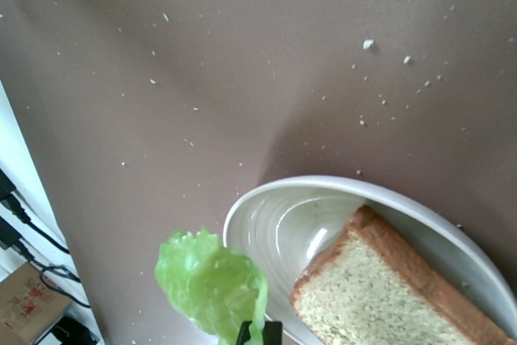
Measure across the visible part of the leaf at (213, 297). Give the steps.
Actual size ~ 3.8 cm
Endpoints: (188, 318), (255, 264)
Apparent size = sqrt((255 - 188)**2 + (318 - 264)**2) = 86 px
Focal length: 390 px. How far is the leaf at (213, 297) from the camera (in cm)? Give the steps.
Distance = focal length * actual size / apparent size = 390 * 3.8 / 86 = 17.2 cm
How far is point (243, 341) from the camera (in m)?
0.139
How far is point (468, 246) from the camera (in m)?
0.179
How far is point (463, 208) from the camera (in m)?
0.197
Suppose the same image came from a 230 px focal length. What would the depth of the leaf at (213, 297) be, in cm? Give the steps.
Distance = focal length * actual size / apparent size = 230 * 3.8 / 86 = 10.2 cm
